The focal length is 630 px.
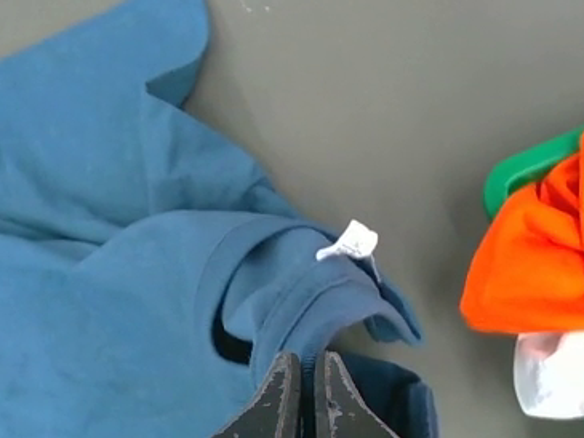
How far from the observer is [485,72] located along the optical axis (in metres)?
0.38

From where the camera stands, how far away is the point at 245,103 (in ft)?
1.33

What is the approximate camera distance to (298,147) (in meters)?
0.39

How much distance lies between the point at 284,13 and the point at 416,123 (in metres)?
0.11

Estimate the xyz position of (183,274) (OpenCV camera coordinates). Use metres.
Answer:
(-0.055, 0.028, 0.319)

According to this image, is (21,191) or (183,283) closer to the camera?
(183,283)

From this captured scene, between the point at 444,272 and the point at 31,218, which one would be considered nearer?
the point at 444,272

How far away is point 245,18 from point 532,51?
18.0 centimetres

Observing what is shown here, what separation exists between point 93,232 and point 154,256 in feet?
0.28

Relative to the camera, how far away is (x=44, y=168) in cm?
41.9

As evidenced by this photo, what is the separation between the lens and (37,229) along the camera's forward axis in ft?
1.35

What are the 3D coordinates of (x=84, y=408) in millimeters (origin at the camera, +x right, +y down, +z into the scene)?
(-126, 115, 377)

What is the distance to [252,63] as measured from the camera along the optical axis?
0.41 metres

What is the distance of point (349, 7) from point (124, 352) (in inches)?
10.08

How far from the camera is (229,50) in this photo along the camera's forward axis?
1.362 feet

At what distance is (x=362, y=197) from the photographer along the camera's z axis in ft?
1.24

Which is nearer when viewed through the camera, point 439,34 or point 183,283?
point 183,283

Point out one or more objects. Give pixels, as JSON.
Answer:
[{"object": "collar", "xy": [293, 291]}]
